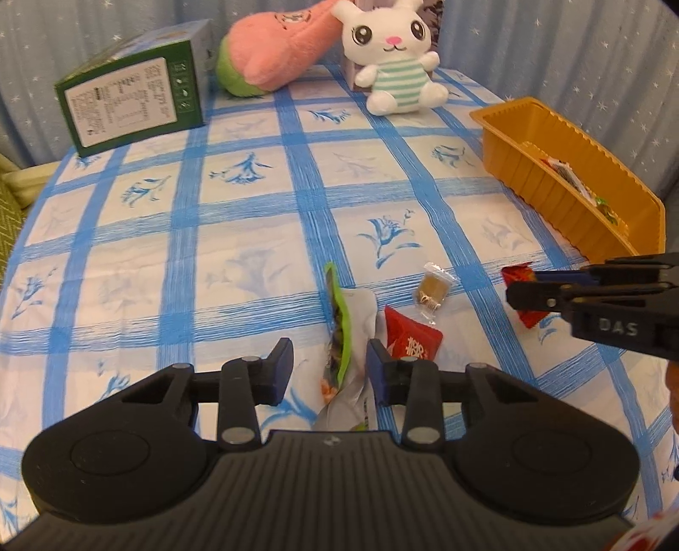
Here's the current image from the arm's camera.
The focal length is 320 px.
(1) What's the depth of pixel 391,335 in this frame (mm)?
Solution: It's 192 mm away.
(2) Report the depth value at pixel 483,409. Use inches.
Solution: It's 2.6 in away.
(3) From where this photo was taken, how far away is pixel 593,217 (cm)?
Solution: 22.3 cm, roughly.
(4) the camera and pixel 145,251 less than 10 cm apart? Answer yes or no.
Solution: No.
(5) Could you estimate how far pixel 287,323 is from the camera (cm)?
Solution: That's 21.6 cm.
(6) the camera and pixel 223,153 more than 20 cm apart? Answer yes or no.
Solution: Yes.
